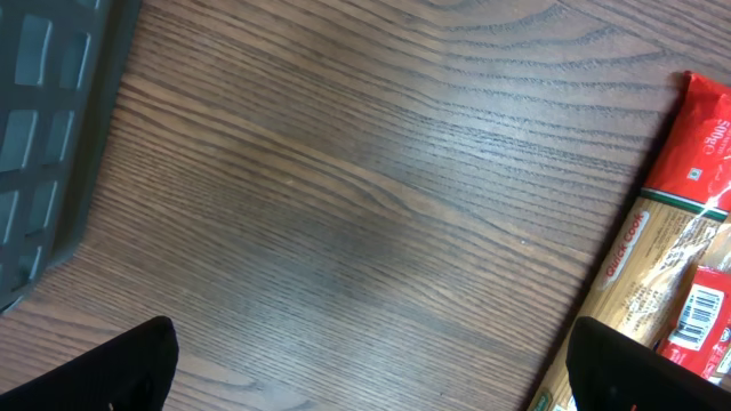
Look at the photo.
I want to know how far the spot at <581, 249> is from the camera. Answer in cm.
22.5
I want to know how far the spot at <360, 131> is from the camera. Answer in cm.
21.7
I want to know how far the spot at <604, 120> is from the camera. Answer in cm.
21.0
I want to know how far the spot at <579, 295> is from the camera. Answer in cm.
23.1
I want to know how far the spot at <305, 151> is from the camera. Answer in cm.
22.0
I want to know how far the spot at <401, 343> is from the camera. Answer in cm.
24.3
